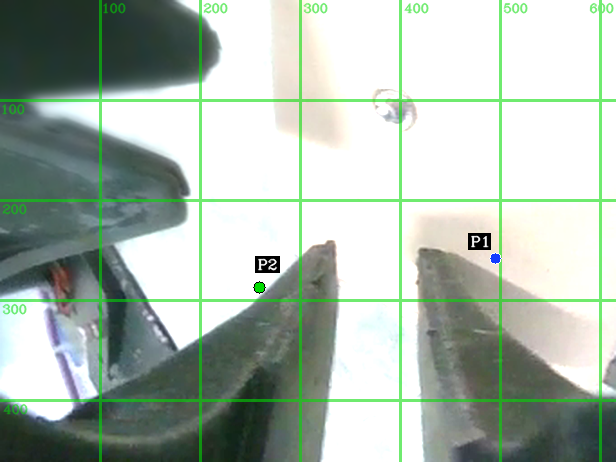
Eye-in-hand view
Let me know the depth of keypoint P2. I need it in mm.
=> 283 millimeters.
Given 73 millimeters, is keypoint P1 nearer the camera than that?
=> No.
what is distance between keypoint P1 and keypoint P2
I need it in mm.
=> 155 millimeters.
